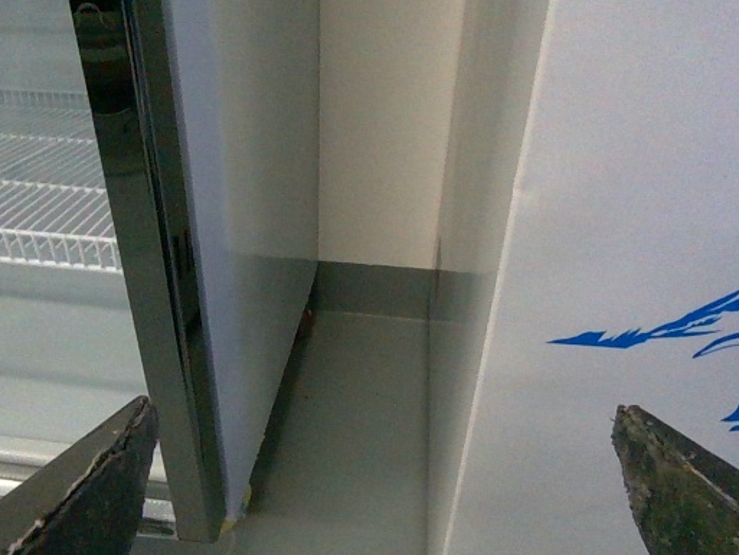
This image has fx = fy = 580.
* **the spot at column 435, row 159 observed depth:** 78.6 cm
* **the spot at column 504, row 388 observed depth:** 35.3 cm
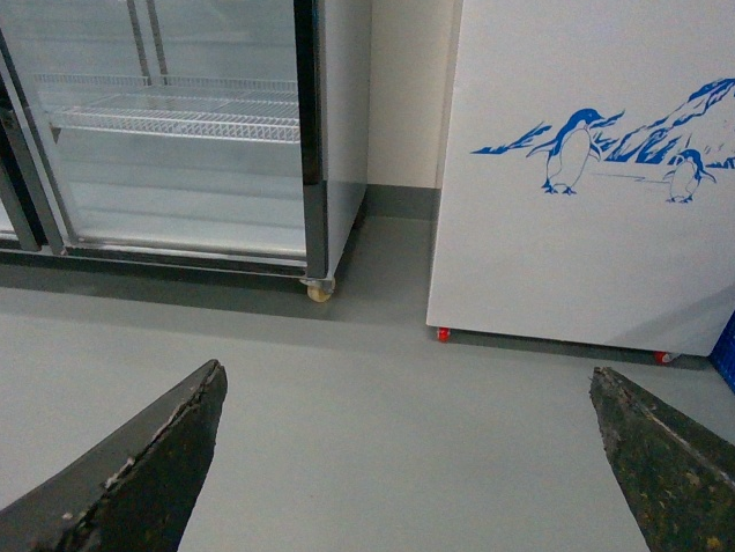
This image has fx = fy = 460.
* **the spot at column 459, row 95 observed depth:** 65.8 cm
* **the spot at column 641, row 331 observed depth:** 80.0 cm
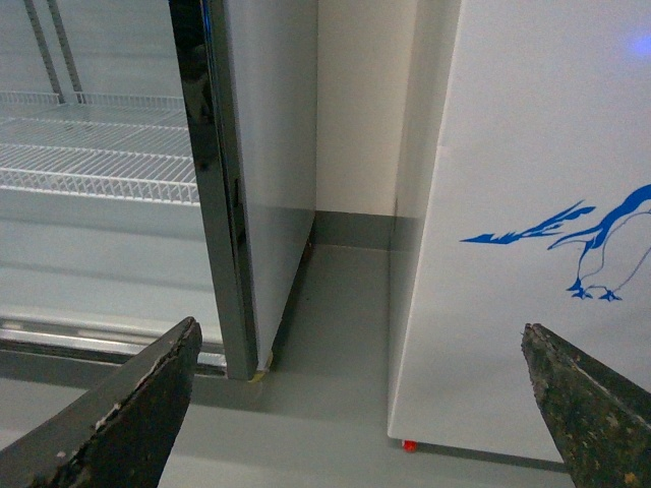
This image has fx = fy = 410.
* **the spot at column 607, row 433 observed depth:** 7.3 cm
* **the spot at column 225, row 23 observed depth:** 30.5 cm
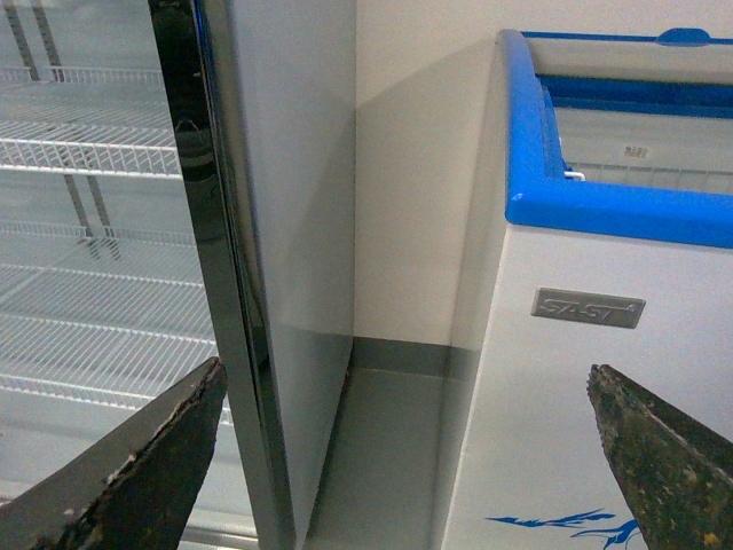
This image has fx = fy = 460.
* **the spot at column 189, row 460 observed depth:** 8.3 cm
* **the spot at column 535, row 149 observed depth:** 31.8 cm
